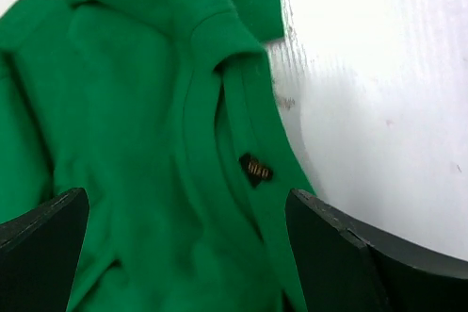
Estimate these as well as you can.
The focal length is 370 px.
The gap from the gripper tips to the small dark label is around 5 cm.
